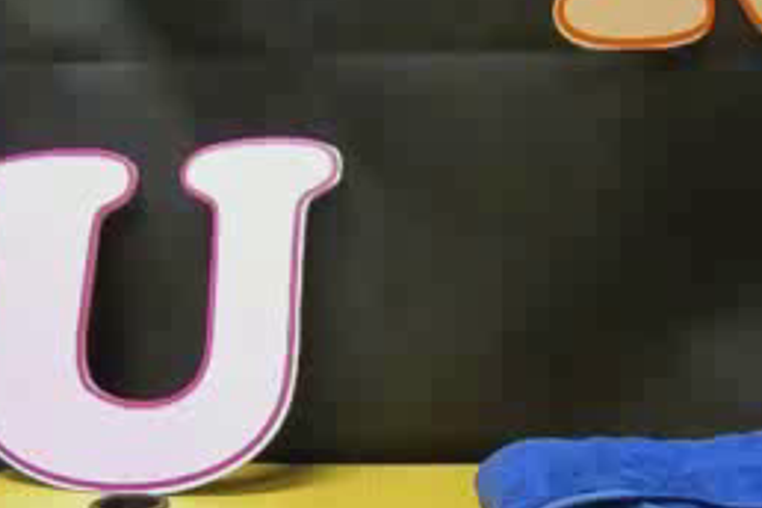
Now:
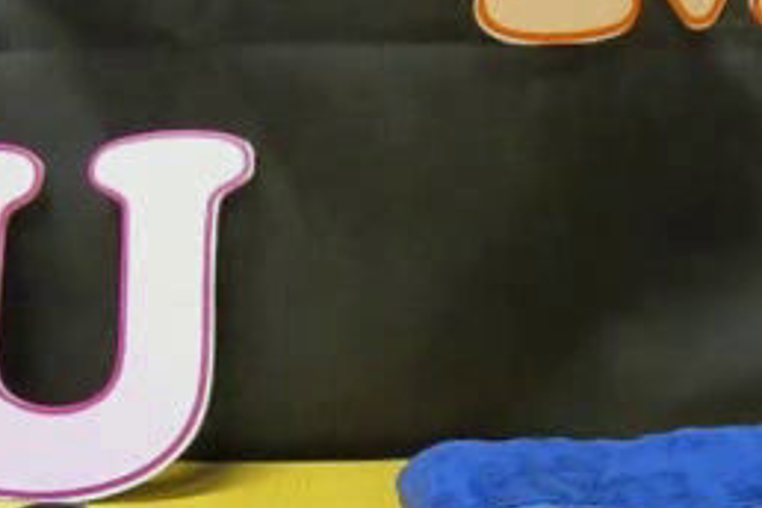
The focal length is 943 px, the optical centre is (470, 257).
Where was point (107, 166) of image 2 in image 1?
[199, 171]
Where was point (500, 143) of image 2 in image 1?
[584, 149]
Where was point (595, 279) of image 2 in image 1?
[677, 283]
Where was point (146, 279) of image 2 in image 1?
[235, 280]
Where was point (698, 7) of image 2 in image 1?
out of view
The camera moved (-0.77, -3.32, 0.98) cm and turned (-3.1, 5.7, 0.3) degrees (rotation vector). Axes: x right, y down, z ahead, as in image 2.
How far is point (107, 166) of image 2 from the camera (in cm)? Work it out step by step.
Match in image 1: (199, 171)
Lens distortion: too large to triangulate
Depth: about 64.1 cm
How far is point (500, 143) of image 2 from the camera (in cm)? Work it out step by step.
Match in image 1: (584, 149)
Lens distortion: too large to triangulate
Depth: about 64.9 cm
